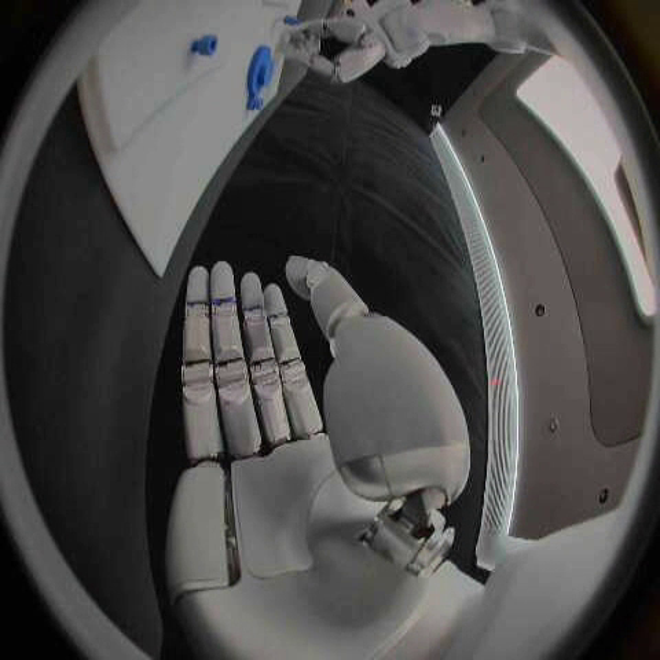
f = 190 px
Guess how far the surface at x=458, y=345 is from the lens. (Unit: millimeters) around 1018 millimeters
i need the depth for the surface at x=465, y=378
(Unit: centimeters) around 97.9 centimeters
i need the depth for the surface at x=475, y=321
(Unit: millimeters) around 1179 millimeters
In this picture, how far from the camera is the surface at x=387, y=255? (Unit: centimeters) around 92.1 centimeters
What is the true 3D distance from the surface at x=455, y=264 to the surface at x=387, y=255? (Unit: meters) around 0.798 meters
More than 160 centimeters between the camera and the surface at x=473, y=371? no
